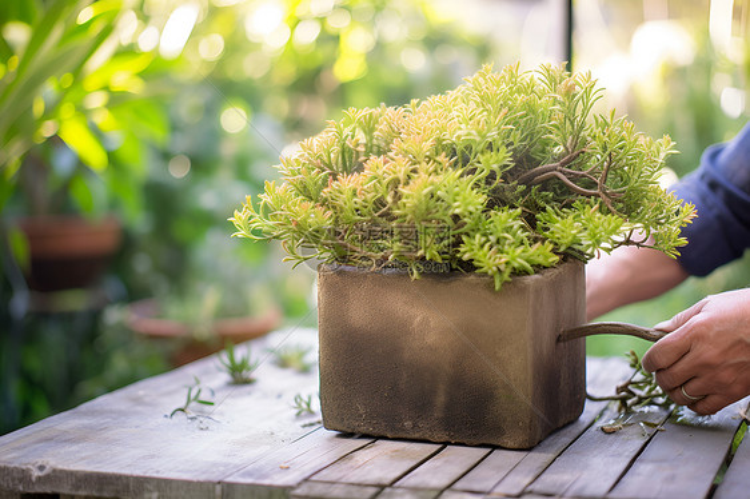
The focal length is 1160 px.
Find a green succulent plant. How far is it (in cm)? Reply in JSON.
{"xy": [474, 180], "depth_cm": 102.6}
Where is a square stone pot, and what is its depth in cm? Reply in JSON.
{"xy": [451, 355], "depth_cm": 107.7}
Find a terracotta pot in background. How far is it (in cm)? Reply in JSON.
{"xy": [68, 250], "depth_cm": 226.1}
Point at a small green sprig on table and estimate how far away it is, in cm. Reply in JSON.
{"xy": [192, 398], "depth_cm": 124.8}
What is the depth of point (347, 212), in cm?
106.1
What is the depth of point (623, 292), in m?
1.42
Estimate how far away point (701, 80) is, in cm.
257.6
